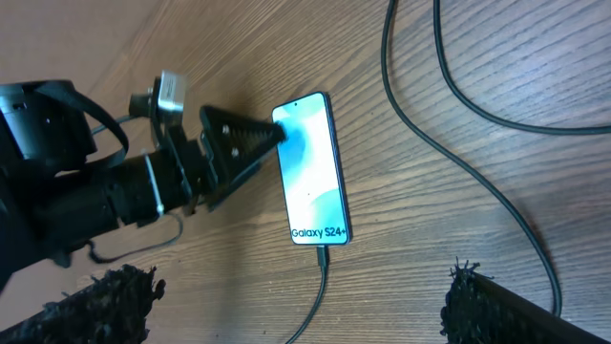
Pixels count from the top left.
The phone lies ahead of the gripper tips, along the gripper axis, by 23.7cm.
